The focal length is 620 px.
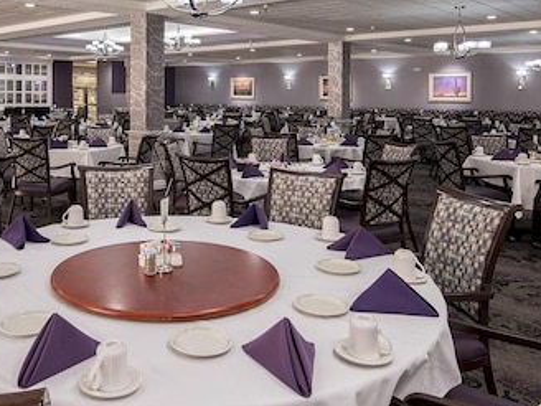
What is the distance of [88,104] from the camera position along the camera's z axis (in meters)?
26.5

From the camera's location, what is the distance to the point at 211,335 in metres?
1.62

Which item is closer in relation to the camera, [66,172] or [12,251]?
[12,251]

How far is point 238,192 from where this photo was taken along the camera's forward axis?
5285mm

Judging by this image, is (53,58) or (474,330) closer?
(474,330)

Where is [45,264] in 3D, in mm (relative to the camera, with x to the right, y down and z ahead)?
(-850, 234, 2270)

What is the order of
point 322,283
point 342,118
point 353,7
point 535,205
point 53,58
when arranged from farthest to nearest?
point 53,58 > point 342,118 > point 353,7 > point 535,205 > point 322,283

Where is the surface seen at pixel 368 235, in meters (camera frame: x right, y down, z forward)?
(0.39, 0.13, 2.60)

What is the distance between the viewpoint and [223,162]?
187 inches

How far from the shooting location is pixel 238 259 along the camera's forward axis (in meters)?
2.36

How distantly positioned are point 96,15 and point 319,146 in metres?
5.23

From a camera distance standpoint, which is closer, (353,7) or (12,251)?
(12,251)

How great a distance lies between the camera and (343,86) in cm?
1579

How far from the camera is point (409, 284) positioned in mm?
2189

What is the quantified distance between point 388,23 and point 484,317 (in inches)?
459

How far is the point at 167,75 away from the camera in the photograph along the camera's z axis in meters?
27.8

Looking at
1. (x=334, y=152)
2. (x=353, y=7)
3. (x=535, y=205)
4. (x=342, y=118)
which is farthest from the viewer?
(x=342, y=118)

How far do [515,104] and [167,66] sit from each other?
557 inches

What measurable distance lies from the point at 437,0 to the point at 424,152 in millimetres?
3727

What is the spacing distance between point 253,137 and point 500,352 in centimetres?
435

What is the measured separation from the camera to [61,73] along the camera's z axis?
23887mm

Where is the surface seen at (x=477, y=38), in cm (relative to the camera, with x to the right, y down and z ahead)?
(492, -396, 1593)

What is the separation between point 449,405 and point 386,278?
0.48 meters
